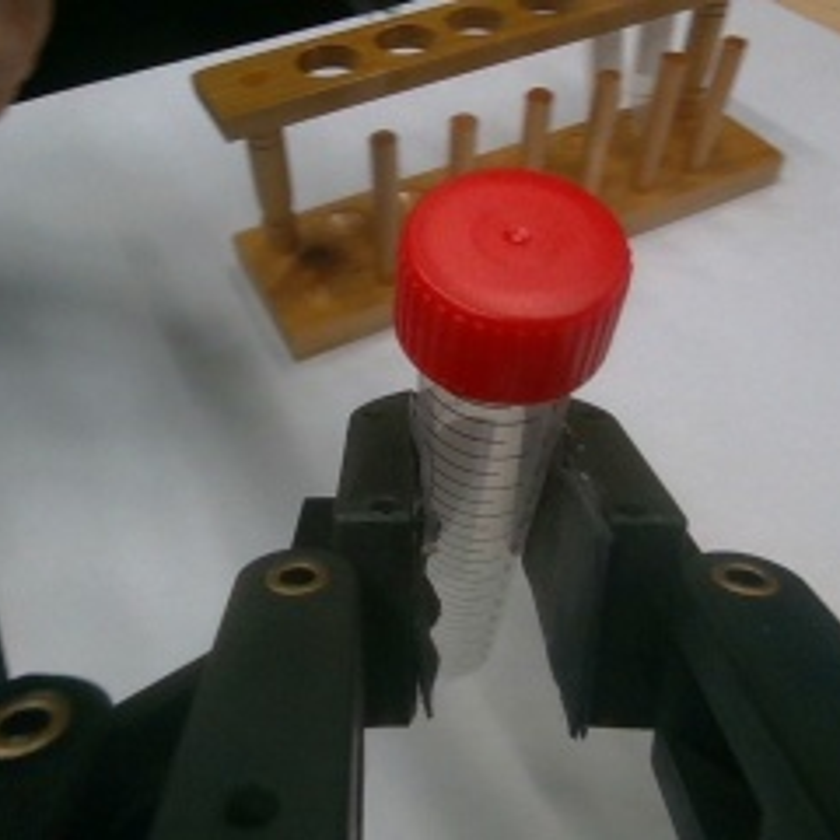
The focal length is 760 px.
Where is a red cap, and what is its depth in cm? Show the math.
Position in the image: (512, 253)
Endpoints: (503, 400), (521, 173)
Apparent size = √((521 − 503)² + (400 − 173)²) = 228 px
Physical size ≈ 2.1 cm
Distance from the camera = focal length × physical size / apparent size = 760 × 2.1 / 228 = 7.0 cm
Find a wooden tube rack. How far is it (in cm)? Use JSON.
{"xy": [673, 159], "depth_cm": 33.4}
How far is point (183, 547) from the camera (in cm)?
23.9
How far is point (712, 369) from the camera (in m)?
0.280
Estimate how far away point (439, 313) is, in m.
0.062
